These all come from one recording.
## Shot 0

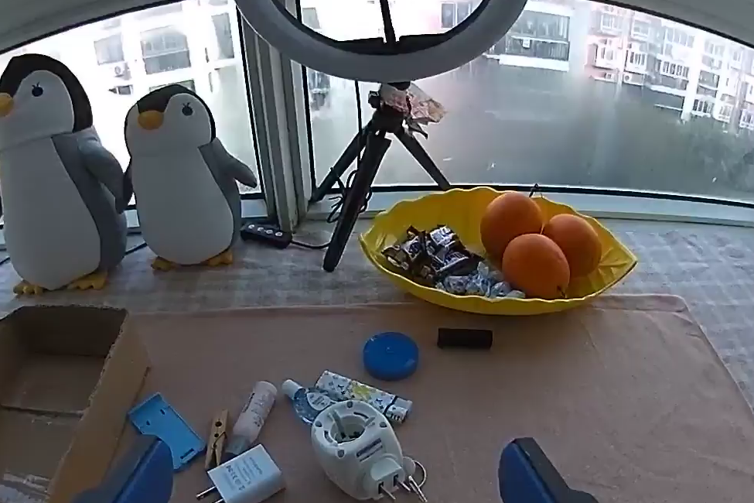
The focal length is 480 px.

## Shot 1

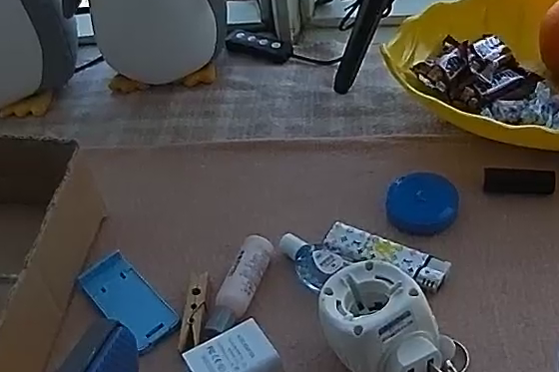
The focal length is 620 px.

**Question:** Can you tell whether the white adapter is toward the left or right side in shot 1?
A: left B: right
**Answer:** B

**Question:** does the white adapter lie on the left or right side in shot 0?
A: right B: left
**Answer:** B

